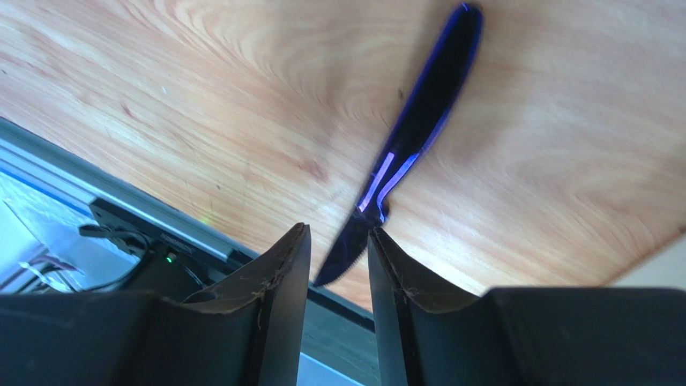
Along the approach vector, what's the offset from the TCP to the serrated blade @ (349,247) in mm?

Roughly 28 mm.

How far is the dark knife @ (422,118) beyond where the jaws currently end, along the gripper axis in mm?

27 mm in the pointing direction.

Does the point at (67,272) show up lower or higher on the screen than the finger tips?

The point at (67,272) is lower in the photo.

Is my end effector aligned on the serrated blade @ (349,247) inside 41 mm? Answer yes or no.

No.

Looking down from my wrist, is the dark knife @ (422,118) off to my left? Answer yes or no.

No.

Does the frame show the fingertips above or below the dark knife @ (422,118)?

In the frame, the fingertips are below the dark knife @ (422,118).

